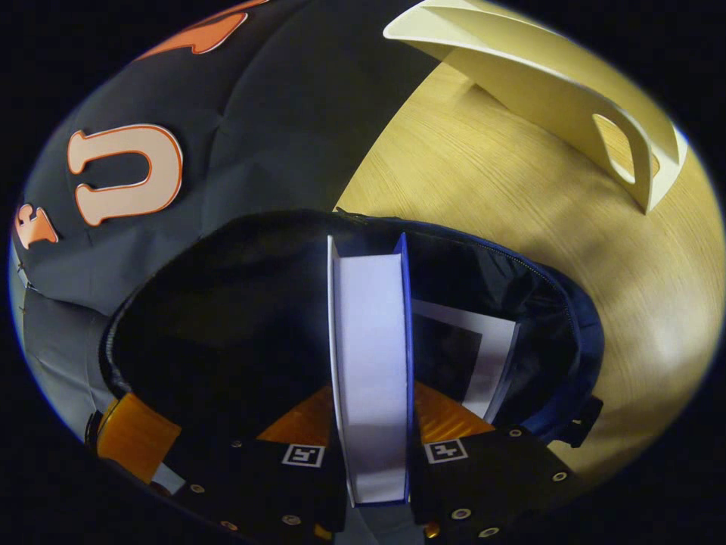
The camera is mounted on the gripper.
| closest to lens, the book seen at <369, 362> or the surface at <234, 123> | the book seen at <369, 362> |
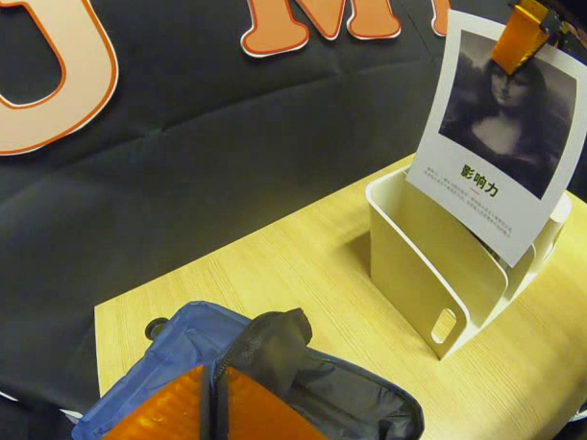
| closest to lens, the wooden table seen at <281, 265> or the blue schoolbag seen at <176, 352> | the blue schoolbag |
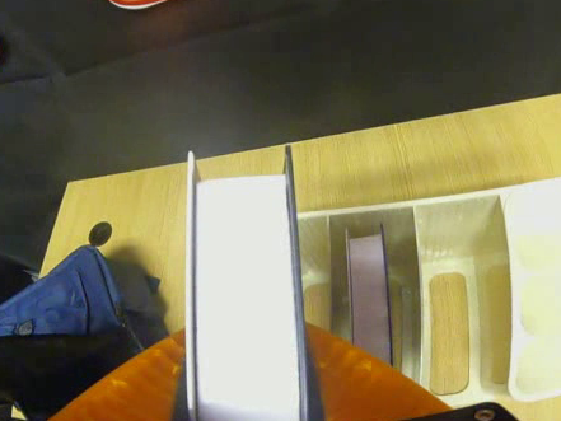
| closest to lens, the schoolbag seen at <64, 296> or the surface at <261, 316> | the surface at <261, 316> |
